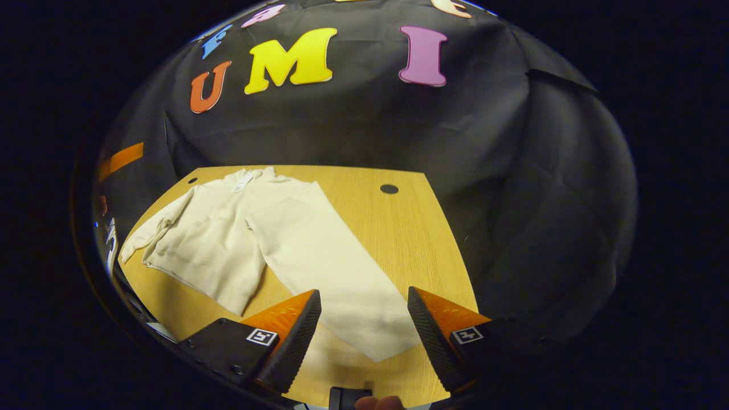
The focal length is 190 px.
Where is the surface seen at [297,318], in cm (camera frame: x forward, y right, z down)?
(9.0, -4.3, 7.7)

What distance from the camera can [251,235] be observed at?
323 mm

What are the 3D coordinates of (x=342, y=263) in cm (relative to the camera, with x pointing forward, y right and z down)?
(30.1, -4.0, 10.5)

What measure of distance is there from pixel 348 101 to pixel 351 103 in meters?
0.015

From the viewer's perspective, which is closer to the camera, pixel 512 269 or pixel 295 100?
pixel 512 269

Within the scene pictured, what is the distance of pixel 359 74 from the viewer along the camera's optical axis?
0.430 m

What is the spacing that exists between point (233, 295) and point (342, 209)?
31.6cm

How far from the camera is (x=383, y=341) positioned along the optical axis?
189mm

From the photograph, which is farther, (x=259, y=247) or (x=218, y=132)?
(x=218, y=132)

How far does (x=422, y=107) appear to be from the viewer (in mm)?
494

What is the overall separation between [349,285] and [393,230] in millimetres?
167

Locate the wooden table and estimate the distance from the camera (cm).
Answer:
(398, 239), 36.2 cm

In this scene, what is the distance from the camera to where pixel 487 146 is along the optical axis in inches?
20.95

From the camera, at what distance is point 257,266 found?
0.266 meters

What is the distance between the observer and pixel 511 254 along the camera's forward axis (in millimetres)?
453

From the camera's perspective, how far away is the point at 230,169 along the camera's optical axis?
0.638 metres

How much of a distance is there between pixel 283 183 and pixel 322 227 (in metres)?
0.253
